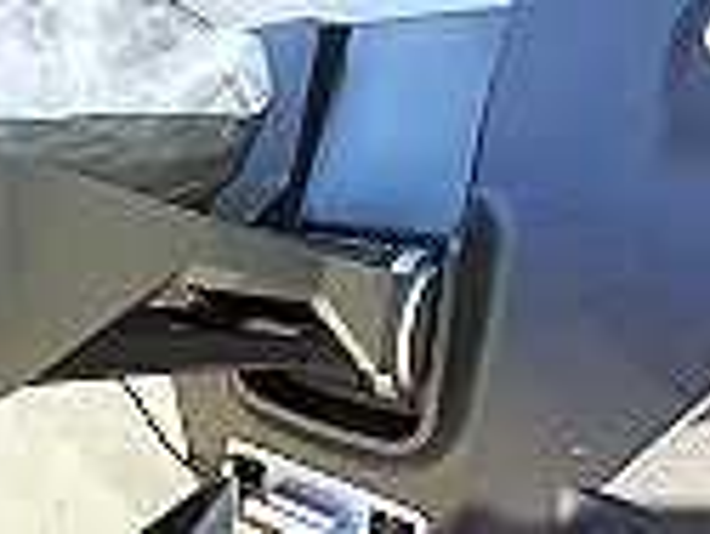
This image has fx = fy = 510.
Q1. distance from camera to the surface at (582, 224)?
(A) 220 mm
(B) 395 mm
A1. (B) 395 mm

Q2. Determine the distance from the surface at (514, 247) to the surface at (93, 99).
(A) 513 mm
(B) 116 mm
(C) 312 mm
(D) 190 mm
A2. (C) 312 mm

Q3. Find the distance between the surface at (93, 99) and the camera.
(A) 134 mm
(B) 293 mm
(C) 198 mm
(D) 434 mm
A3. (B) 293 mm

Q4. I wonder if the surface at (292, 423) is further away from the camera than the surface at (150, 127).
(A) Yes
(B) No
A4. (A) Yes

